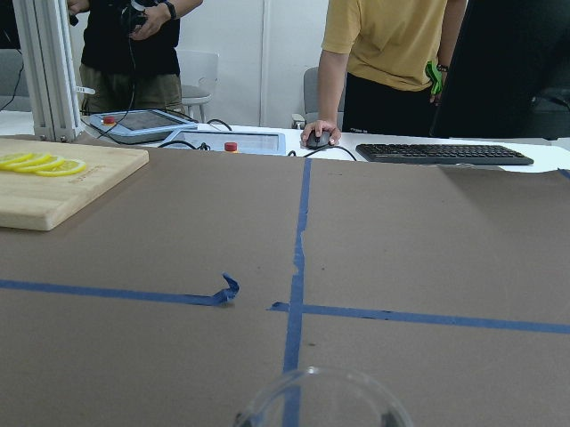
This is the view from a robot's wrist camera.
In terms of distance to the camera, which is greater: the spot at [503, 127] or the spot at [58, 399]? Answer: the spot at [503, 127]
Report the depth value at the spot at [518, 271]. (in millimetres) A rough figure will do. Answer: approximately 371 millimeters
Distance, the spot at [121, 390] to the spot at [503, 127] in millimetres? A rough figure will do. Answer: approximately 734 millimeters
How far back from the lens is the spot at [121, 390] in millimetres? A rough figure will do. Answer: approximately 226 millimeters
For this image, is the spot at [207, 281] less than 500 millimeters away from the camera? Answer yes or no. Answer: yes
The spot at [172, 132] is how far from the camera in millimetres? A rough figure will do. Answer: approximately 1077 millimeters
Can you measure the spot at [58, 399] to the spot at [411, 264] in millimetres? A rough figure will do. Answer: approximately 285 millimeters
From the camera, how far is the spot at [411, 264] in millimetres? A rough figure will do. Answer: approximately 372 millimeters
